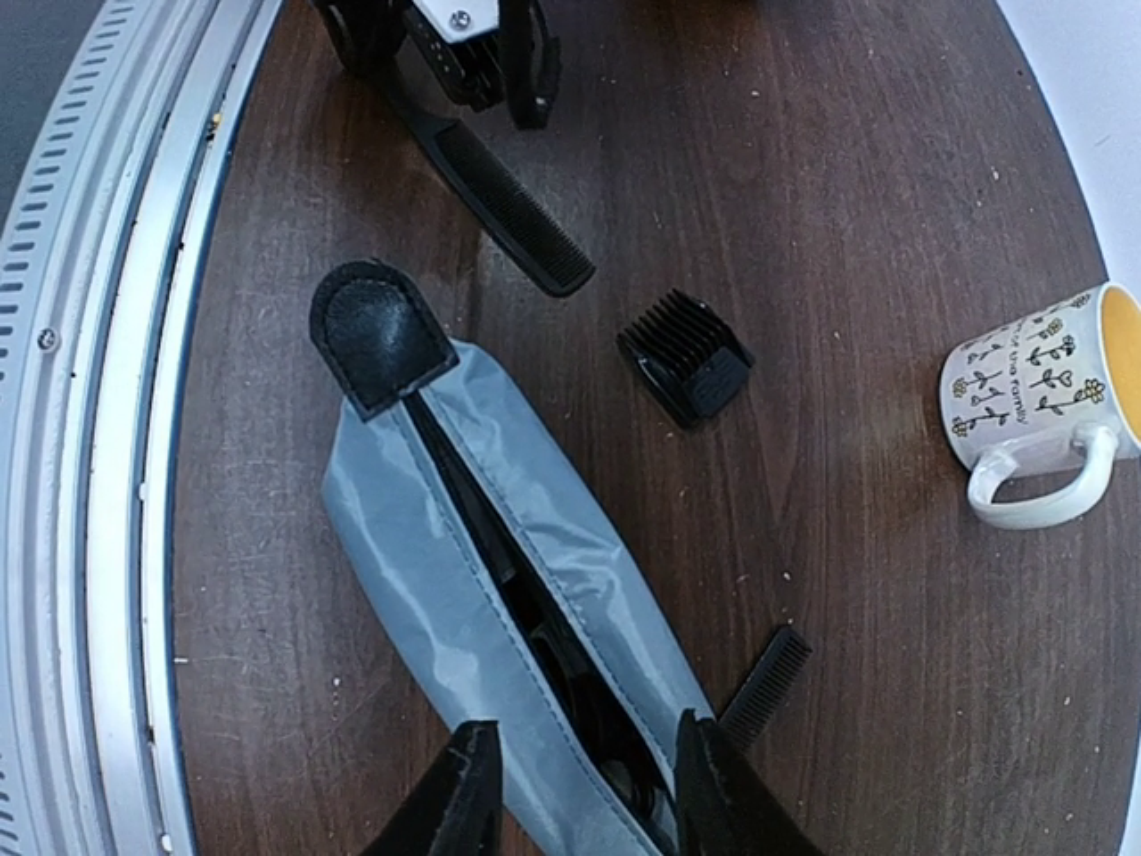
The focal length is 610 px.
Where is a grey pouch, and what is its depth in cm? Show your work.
Location: (505, 587)
Opposite edges: (389, 633), (597, 501)
Span in pixels = √((597 - 389)² + (633 - 501)²) = 246 px
Physical span ≈ 6.6 cm
Distance from the camera = focal length × physical span / span in pixels = 610 × 6.6 / 246 = 16.4 cm
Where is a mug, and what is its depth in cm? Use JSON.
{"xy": [1040, 396], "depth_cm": 23.7}
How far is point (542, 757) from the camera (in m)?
0.15
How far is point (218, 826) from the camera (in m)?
0.19
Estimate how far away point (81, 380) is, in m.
0.20
